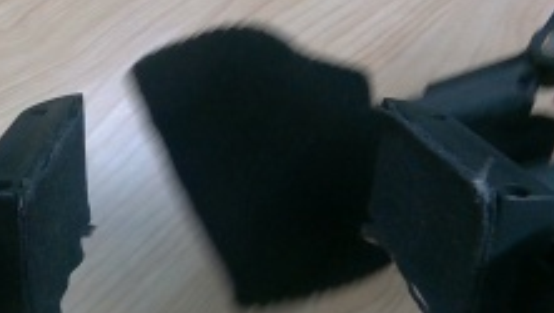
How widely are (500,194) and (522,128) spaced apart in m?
0.072

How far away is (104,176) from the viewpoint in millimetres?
203

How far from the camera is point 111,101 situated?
22.2 centimetres

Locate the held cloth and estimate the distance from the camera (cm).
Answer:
(264, 159), 12.8 cm

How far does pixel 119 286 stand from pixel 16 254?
0.394ft

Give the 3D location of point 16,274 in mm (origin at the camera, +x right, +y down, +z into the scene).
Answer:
(-35, 16, 70)

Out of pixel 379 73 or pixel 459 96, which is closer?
pixel 459 96

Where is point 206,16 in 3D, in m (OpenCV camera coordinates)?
(-0.035, -0.070, 0.264)

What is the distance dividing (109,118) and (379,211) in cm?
14.0

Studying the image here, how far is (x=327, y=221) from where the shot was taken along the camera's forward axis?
13.5 cm

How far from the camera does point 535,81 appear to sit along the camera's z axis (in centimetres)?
13.9

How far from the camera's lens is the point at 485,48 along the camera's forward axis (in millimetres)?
309

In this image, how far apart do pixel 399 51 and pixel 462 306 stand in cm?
22.1

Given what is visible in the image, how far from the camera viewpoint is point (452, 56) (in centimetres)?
29.8

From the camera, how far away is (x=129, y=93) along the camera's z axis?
22.7 centimetres

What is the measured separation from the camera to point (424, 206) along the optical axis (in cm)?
9.3

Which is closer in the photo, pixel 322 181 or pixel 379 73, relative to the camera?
pixel 322 181

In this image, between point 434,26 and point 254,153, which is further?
point 434,26
